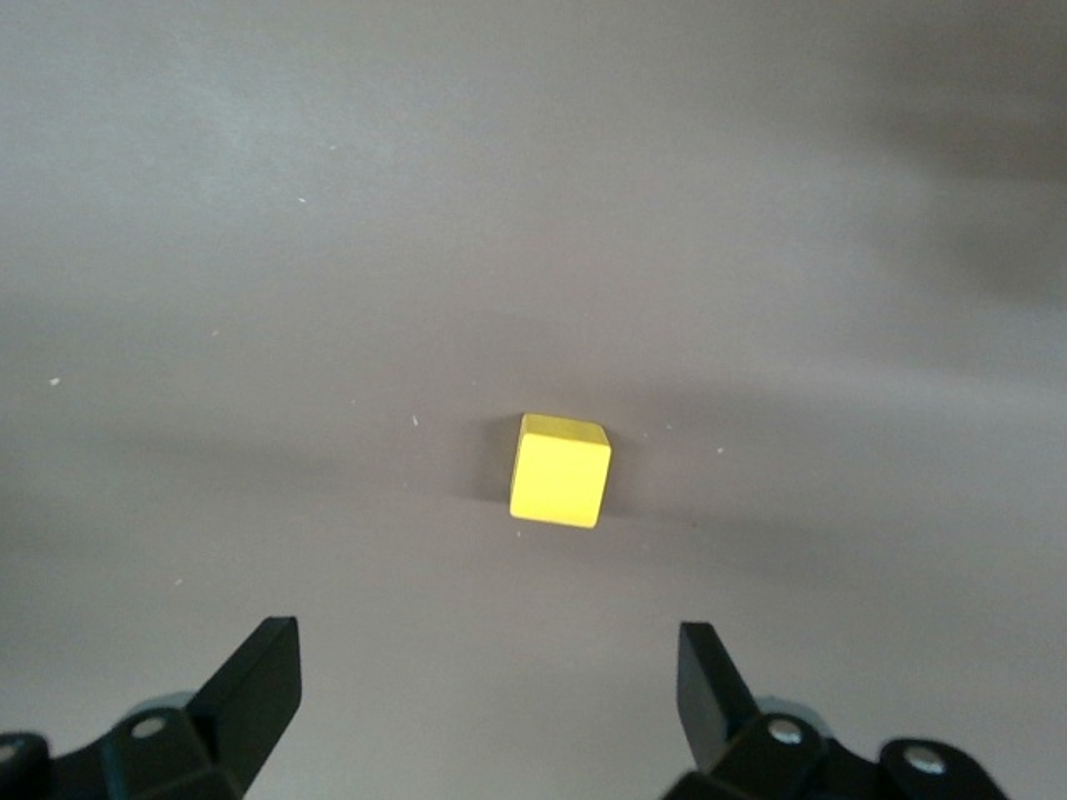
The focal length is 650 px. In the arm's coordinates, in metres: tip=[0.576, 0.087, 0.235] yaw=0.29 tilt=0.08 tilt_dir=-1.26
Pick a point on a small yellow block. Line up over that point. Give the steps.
Small yellow block: pixel (564, 454)
Where the gripper would land: (515, 424)
Gap right in the picture ≈ 0.027 m
Gap up in the picture ≈ -0.006 m
Picture right, in the arm's axes = (cos(yaw), sin(yaw)) = (cos(0.29), sin(0.29)) = (0.958, 0.286)
Picture up, in the arm's axes = (-sin(yaw), cos(yaw)) = (-0.286, 0.958)
Move = gap right × picture right + gap up × picture up = 0.027 × (0.958, 0.286) + (-0.006) × (-0.286, 0.958) = (0.028, 0.002) m
Goal = tip + move = (0.576, 0.087) + (0.028, 0.002) = (0.604, 0.089) m
Distance to move = √(0.028² + 0.002²) = 0.028 m
Lined up before moving (within 0.02 m)? 0.028 ≥ 0.02, so no
